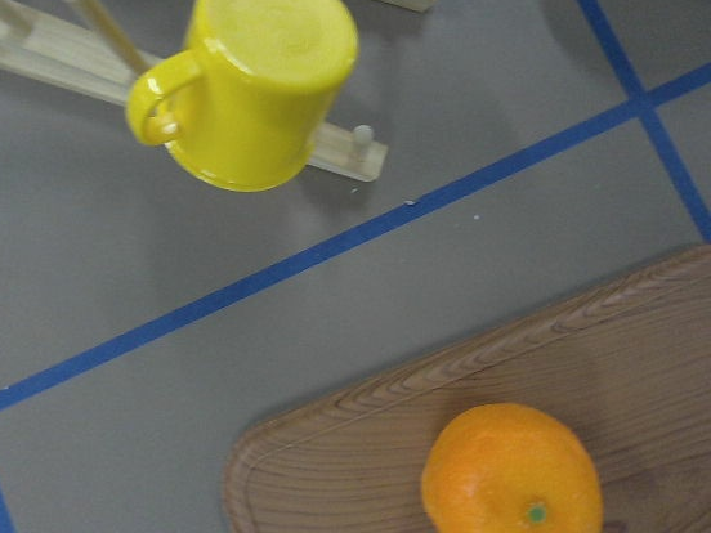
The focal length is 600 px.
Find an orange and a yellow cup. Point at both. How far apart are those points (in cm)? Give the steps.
Orange: at (509, 469), depth ≈ 24.6 cm
Yellow cup: at (237, 104), depth ≈ 22.6 cm
Difference in the image plane ≈ 18.3 cm
Depth difference = 24.6 - 22.6 = 2.0 cm
Distance = √(difference in the image plane² + depth difference²) = √(18.3² + 2.0²) = 18.4 cm
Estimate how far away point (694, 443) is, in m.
0.29
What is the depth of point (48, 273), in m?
0.33
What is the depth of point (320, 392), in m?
0.32
